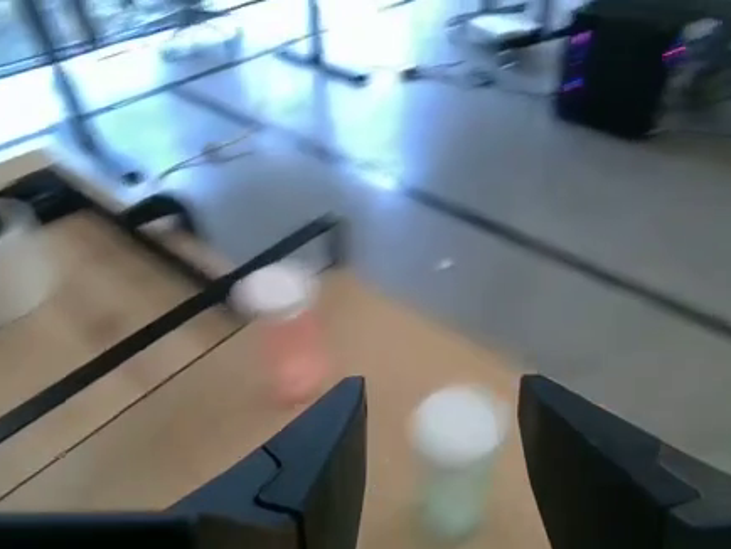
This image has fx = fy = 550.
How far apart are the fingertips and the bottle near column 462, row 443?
12.9 cm
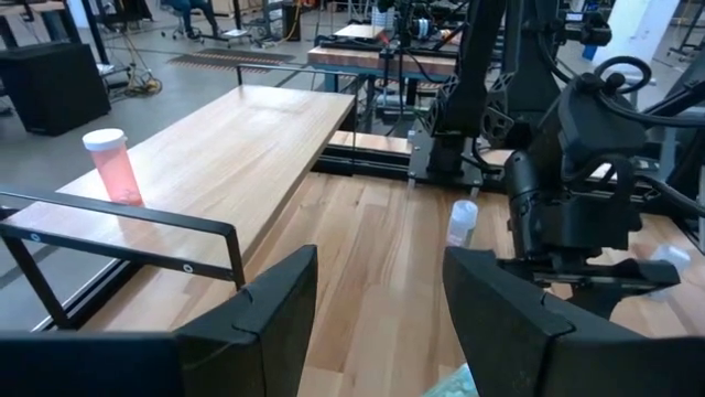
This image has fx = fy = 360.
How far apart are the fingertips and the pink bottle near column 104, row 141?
25.4 cm
